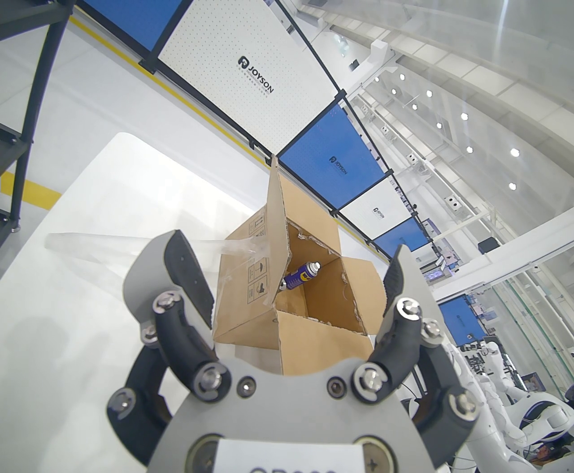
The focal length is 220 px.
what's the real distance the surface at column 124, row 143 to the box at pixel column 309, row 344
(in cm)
The real-world distance between the surface at column 124, row 143 and the box at pixel column 309, row 344 is approximately 57.3 cm.

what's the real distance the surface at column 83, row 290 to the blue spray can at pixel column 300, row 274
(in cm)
The real-world distance between the surface at column 83, row 290 and the blue spray can at pixel column 300, row 274 is approximately 42.8 cm.

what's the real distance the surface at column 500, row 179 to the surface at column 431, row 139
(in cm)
The real-world distance between the surface at column 500, row 179 and the surface at column 431, row 139 is approximately 204.9 cm.

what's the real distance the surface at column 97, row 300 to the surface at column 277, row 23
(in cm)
The real-world distance between the surface at column 97, row 300 and the surface at column 277, row 23 is approximately 245.4 cm.

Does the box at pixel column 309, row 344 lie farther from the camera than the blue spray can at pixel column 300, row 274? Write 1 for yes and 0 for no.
0

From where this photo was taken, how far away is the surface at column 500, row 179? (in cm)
The depth of the surface at column 500, row 179 is 490.1 cm.

